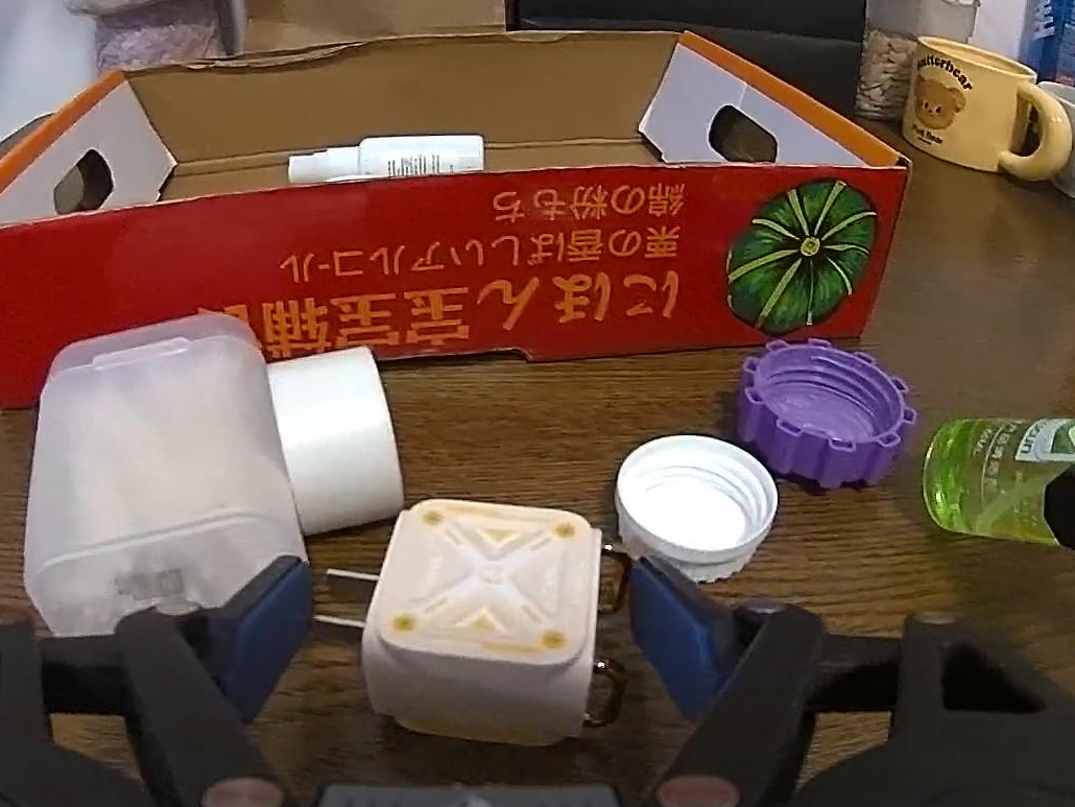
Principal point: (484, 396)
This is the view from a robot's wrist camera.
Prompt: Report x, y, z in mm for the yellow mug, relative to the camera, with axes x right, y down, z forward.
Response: (343, -181, 438)

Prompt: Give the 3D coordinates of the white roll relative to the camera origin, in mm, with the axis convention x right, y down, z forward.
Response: (-32, 14, 175)

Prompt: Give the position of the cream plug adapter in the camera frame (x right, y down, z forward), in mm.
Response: (2, 44, 141)

